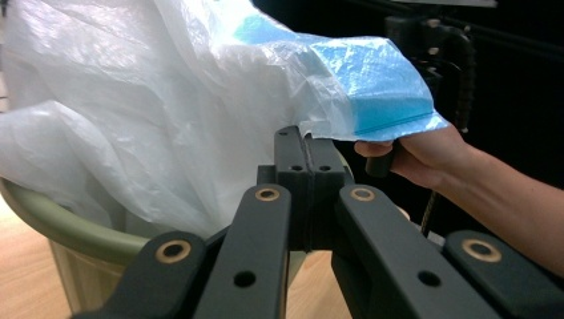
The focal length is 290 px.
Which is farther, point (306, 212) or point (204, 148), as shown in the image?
point (204, 148)

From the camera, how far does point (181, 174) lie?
0.147m

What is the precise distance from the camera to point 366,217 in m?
0.067

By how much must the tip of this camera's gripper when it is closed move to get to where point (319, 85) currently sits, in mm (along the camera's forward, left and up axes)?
(11, -11, 26)

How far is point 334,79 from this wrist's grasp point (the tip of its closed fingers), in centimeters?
3.6

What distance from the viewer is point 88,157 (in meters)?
0.127

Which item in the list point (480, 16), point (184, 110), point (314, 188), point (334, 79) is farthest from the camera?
point (480, 16)

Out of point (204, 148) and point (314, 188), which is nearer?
point (314, 188)

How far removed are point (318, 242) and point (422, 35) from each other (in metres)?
0.214

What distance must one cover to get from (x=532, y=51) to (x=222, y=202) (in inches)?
45.39

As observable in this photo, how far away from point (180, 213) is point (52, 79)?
0.271ft

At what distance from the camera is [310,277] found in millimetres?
371

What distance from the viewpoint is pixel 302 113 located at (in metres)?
0.122

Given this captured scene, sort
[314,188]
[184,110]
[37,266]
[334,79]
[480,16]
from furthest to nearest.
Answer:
[480,16]
[37,266]
[184,110]
[334,79]
[314,188]

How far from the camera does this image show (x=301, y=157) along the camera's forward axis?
9.4 centimetres

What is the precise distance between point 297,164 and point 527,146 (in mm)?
1209

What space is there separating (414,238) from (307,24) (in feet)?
4.595

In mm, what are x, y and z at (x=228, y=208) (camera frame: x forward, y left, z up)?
(149, 28, -25)

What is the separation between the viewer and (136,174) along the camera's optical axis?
13.7 cm

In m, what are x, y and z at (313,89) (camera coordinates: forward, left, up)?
(0.118, -0.013, 0.029)

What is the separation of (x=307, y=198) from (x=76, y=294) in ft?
0.516

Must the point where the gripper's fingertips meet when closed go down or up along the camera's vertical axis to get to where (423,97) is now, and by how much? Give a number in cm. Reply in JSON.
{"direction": "up", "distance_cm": 2.4}

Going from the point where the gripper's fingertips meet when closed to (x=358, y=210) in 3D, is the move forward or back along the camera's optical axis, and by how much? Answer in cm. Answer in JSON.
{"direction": "back", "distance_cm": 3.8}

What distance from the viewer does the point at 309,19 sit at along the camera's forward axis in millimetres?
1294

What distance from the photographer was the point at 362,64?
0.421 ft

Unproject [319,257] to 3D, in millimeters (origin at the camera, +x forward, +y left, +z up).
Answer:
(408, -54, -138)

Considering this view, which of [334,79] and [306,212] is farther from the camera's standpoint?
[334,79]
